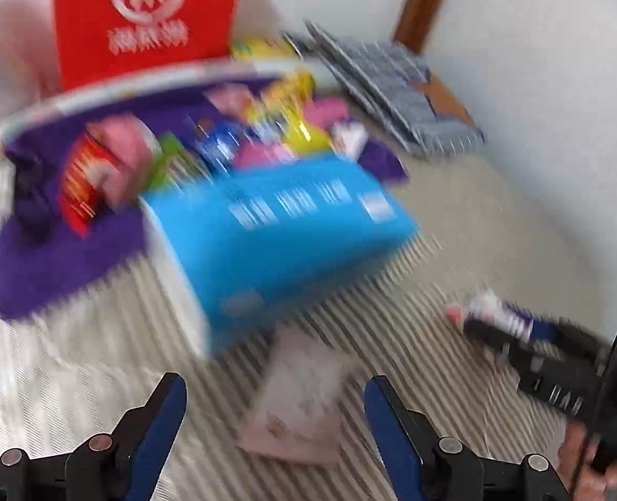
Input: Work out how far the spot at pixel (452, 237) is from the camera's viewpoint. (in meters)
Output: The spot at pixel (452, 237) sits 0.314 m from the camera.
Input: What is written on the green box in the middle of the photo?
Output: The box is blue, not green; its white print is too blurry to read.
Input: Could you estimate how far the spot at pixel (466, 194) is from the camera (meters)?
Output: The estimated depth of the spot at pixel (466, 194) from the camera is 0.386 m.
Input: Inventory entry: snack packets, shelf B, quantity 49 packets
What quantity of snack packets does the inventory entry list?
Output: 49 packets
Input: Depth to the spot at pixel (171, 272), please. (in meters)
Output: Relative to the camera, the spot at pixel (171, 272) sits at a depth of 0.163 m.
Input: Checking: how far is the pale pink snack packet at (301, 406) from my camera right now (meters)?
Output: The distance from the camera to the pale pink snack packet at (301, 406) is 0.157 m.
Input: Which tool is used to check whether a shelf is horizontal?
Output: A spirit level
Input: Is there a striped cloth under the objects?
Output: Yes, a striped cloth covers the surface.
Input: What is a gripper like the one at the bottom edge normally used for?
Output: It is used to grasp, hold and move objects.
